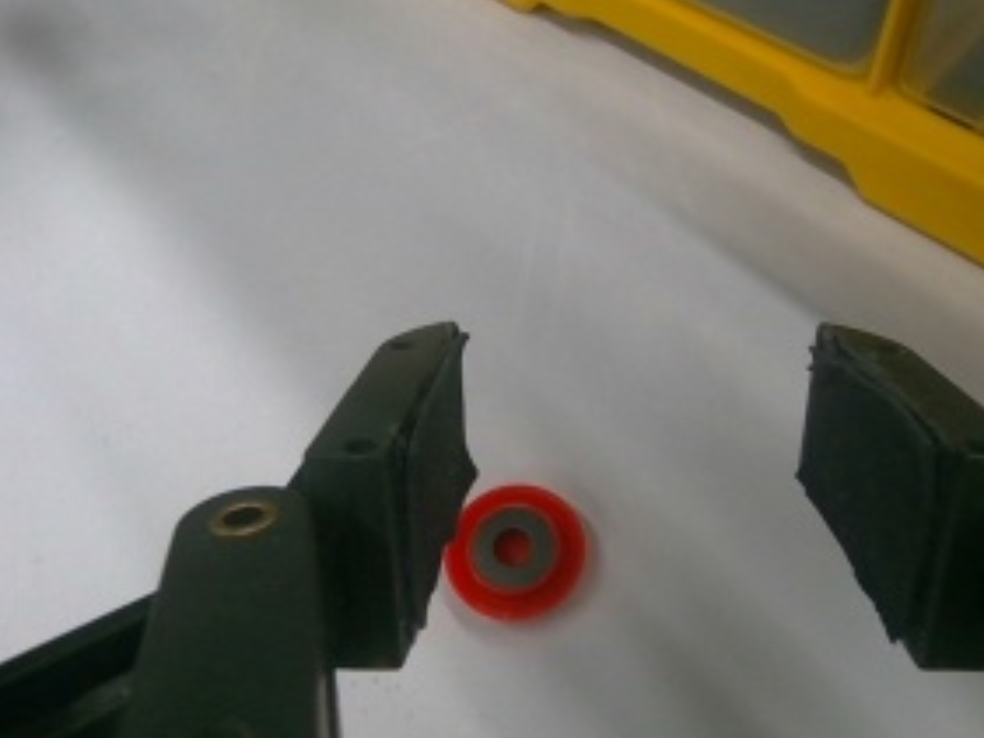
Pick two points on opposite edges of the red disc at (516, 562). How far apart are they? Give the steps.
Physical size ≈ 2.7 cm
Edges: (516, 487), (516, 617)
Size in the image = 617 - 487 = 130 px
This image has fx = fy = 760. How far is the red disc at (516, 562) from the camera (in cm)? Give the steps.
Distance = focal length * physical size / size in the image = 760 * 2.7 / 130 = 15.8 cm
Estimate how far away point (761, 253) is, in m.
0.21
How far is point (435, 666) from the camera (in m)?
0.15
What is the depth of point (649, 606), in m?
0.16
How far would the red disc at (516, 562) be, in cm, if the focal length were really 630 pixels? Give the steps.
Distance = focal length * physical size / size in the image = 630 * 2.7 / 130 = 13.1 cm
